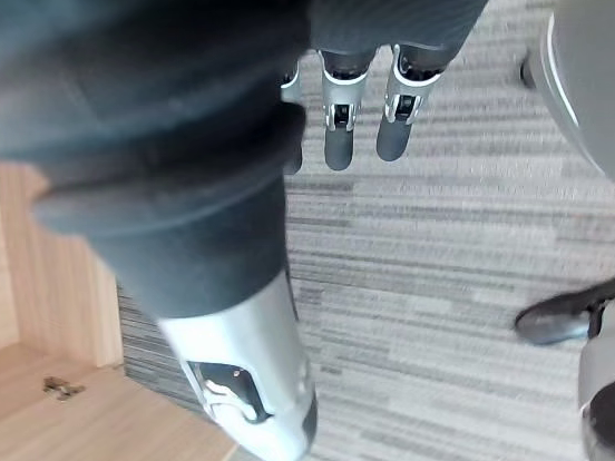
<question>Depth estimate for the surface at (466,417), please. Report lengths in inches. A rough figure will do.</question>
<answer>24 in</answer>
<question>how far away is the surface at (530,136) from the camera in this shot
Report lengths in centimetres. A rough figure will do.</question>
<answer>52 cm</answer>
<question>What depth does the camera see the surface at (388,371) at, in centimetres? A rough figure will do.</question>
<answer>66 cm</answer>
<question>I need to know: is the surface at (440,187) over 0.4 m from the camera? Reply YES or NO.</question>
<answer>YES</answer>
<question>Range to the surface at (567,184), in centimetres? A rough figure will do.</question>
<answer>51 cm</answer>
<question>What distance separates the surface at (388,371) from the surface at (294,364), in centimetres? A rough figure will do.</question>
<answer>66 cm</answer>
